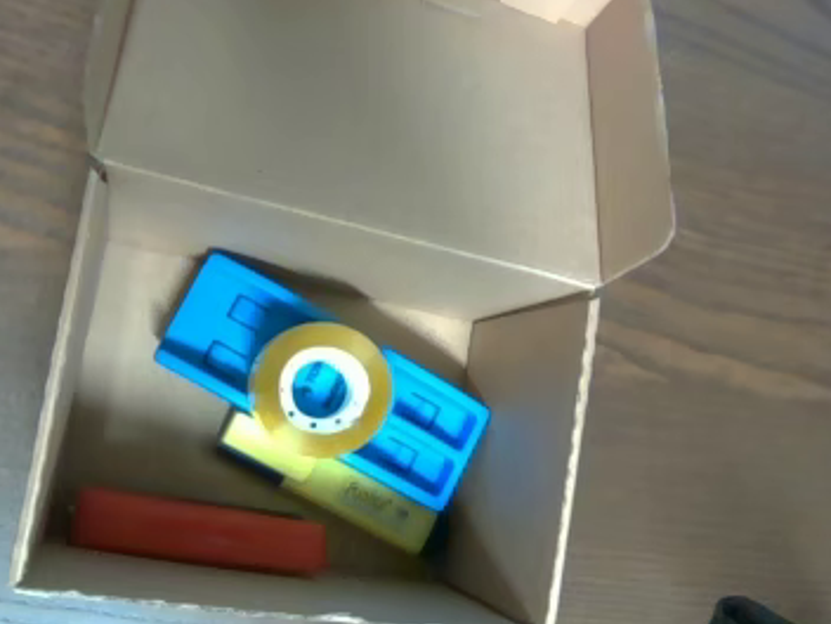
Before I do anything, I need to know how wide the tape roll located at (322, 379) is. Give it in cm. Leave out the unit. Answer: 5.5
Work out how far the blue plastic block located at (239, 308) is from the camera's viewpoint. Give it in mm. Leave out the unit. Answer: 326
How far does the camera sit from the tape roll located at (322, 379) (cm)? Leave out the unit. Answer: 31.0
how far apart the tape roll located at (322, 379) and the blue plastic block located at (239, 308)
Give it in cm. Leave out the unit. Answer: 4.9
